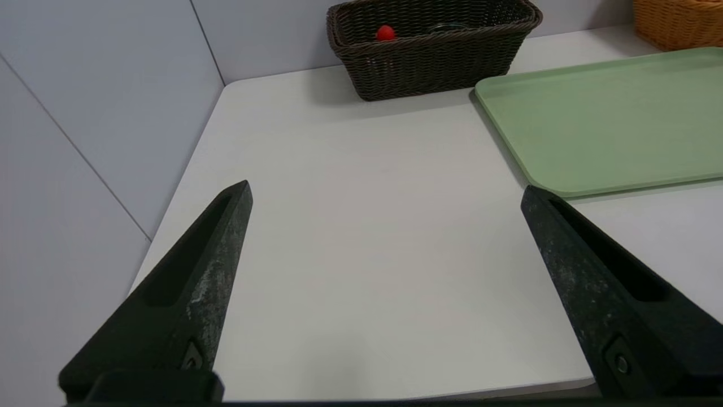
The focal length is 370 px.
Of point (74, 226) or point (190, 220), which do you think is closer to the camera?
point (74, 226)

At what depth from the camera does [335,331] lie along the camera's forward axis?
301 millimetres

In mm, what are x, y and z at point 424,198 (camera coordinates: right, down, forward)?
(70, -8, 400)

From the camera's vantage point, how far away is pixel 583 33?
655 millimetres

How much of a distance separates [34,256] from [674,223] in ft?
1.790

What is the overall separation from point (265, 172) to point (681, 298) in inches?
17.66

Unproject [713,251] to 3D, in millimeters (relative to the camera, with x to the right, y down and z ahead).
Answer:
(299, 39, 305)

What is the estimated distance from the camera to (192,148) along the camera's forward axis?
0.547 meters

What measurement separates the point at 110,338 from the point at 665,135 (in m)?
0.544

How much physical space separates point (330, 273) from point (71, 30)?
1.112ft

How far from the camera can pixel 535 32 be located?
66.6cm

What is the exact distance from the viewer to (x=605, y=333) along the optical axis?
0.266 ft

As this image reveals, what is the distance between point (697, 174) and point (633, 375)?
42.0 centimetres

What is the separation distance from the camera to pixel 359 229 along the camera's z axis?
0.380 metres

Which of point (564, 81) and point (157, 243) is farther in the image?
point (564, 81)

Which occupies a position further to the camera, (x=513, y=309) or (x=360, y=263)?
(x=360, y=263)

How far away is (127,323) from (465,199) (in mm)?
358

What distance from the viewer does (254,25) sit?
63.8 cm

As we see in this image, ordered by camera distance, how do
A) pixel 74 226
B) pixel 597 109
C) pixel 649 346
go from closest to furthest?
pixel 649 346 < pixel 74 226 < pixel 597 109

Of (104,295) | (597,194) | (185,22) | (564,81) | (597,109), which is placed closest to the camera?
(104,295)

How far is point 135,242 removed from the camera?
395mm

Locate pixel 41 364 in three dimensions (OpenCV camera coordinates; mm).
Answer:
(-243, 121, 275)

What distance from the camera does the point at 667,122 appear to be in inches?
17.13
